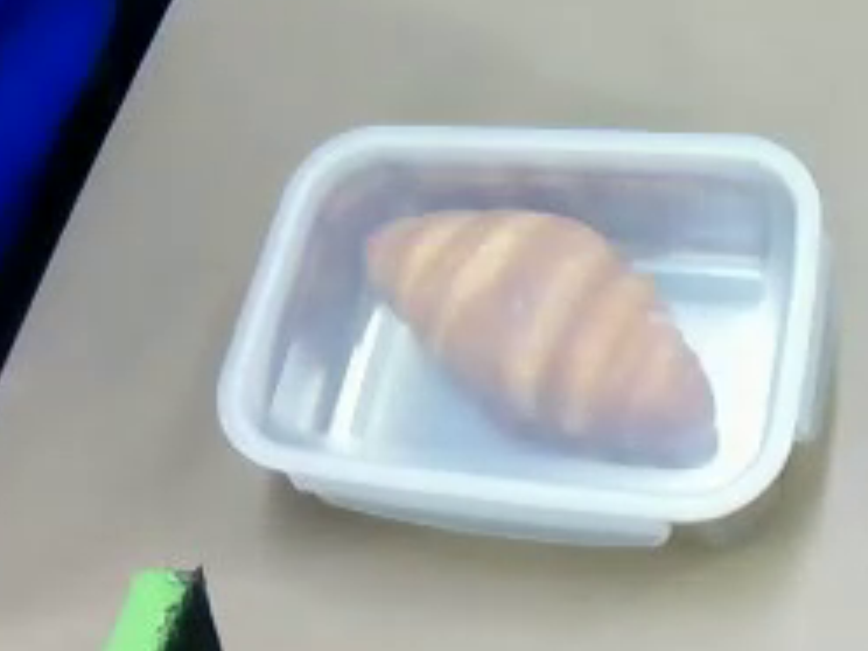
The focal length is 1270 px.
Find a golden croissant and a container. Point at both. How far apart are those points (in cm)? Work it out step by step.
Golden croissant: at (523, 302), depth ~ 42.1 cm
Container: at (337, 400), depth ~ 45.8 cm
Difference across the image ~ 7.9 cm
Depth difference = 45.8 - 42.1 = 3.7 cm
Distance = sqrt(difference across the image**2 + depth difference**2) = sqrt(7.9**2 + 3.7**2) = 8.7 cm
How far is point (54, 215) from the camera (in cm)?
60.4
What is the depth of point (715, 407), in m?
0.42
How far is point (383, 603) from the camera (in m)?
0.42
